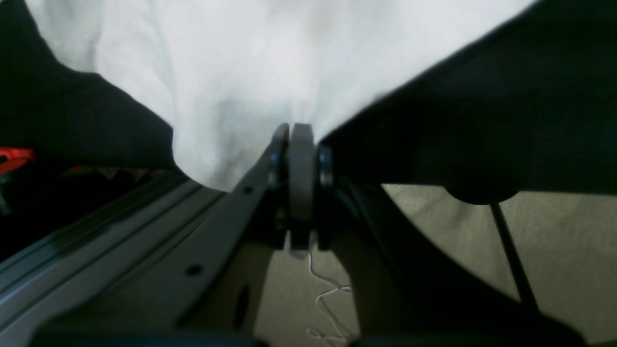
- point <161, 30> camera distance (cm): 12
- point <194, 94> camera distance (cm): 12
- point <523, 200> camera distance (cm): 74
